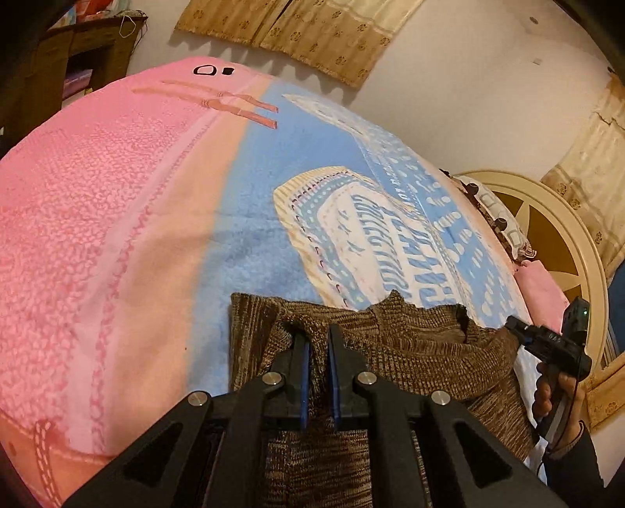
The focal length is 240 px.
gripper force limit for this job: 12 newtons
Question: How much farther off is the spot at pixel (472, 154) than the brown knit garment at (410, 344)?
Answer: 135.2 centimeters

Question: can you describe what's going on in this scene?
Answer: a gripper is reaching over a bed with a colourful patterned cover, where a piece of clothing is lying near its jaws. on the right, a person's hand is holding another black gripper-like device. behind the bed there's a rounded headboard, some curtains and a wooden desk or cabinet in the corner.

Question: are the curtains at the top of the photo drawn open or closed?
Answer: the curtains at the top are drawn closed.

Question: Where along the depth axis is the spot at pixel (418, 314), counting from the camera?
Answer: 22.1 centimeters

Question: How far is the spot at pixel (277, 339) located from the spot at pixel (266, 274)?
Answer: 5.7 centimeters

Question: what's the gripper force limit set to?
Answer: the gripper force limit is set to 12 newtons.

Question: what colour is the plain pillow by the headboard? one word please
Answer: pink

